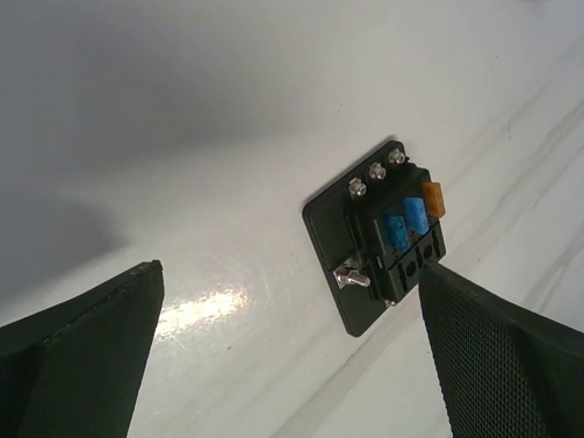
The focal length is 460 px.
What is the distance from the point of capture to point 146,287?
136 millimetres

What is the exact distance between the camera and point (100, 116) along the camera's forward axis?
5.78 inches

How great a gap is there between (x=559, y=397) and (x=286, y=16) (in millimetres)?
161

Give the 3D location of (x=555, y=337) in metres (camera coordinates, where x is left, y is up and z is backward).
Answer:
(-0.049, -0.022, -0.085)

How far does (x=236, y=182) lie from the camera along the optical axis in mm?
184

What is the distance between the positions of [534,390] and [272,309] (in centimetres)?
14.2

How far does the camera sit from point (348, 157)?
22.1 cm

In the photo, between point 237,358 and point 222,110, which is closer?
point 222,110

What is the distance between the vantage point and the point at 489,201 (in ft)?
1.04

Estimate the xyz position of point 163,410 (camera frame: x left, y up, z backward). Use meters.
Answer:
(0.053, -0.079, -0.186)

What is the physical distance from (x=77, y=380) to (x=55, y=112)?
0.09 metres

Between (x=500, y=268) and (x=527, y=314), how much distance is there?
0.27 meters

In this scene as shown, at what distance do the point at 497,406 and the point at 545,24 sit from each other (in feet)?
1.02

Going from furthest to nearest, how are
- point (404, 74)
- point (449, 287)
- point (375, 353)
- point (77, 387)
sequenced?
point (375, 353)
point (404, 74)
point (449, 287)
point (77, 387)

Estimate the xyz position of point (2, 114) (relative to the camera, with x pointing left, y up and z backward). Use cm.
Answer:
(8.4, 3.0, -13.0)

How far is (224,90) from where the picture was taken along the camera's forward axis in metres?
0.17

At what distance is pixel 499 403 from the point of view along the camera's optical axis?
3.67 inches

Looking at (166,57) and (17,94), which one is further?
(166,57)

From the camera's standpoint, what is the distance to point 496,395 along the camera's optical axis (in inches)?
3.74

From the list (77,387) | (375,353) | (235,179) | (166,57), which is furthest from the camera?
(375,353)

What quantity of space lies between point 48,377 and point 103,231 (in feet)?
0.26

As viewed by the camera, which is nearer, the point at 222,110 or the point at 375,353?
the point at 222,110

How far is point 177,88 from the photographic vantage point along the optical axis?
0.527ft
